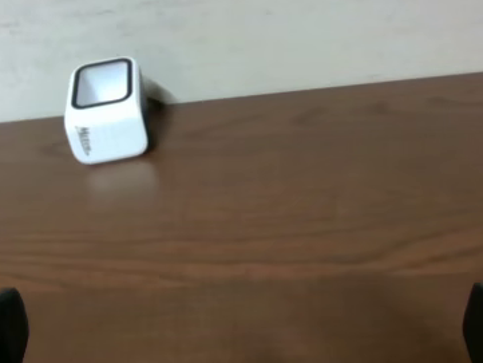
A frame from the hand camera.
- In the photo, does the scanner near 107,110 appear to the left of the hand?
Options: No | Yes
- Yes
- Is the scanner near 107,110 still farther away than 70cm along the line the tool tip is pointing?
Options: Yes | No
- No
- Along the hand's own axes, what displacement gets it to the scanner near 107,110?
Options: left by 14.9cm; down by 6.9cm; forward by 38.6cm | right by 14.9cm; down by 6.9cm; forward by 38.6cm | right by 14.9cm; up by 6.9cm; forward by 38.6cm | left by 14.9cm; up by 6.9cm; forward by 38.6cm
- left by 14.9cm; down by 6.9cm; forward by 38.6cm
